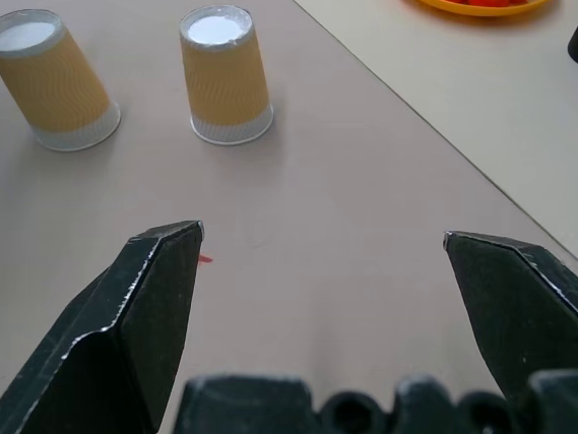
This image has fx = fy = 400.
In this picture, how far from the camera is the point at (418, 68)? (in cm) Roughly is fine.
38 cm.
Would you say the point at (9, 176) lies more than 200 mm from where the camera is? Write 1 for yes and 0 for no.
1
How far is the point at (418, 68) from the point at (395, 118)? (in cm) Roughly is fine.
8 cm.
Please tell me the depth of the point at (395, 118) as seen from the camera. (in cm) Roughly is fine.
34 cm.
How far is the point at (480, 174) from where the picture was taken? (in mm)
307 mm.
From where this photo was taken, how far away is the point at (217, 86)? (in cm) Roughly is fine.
28 cm.
